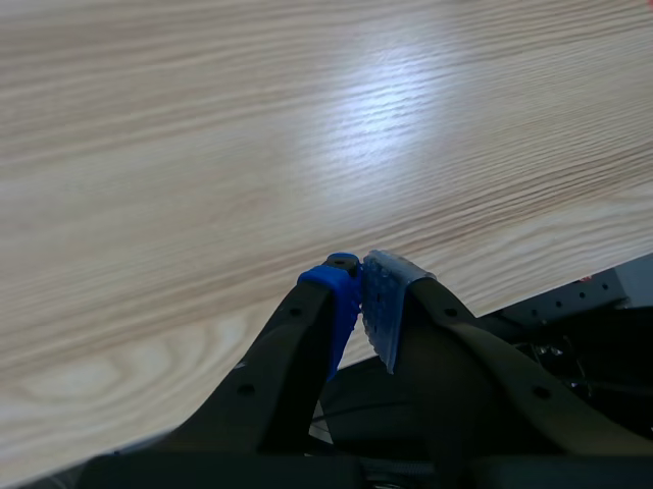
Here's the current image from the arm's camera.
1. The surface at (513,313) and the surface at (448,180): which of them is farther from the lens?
Looks like the surface at (513,313).
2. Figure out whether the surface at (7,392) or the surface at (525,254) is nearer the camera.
Closer: the surface at (7,392)
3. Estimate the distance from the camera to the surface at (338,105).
Somewhere near 198 mm.
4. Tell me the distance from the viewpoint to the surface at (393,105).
Around 202 mm.
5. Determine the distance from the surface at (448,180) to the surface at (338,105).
Estimated: 66 mm.
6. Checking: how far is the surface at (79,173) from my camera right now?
Estimated at 176 mm.
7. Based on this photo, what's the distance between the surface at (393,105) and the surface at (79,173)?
It comes to 151 mm.
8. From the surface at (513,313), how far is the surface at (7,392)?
About 405 mm.
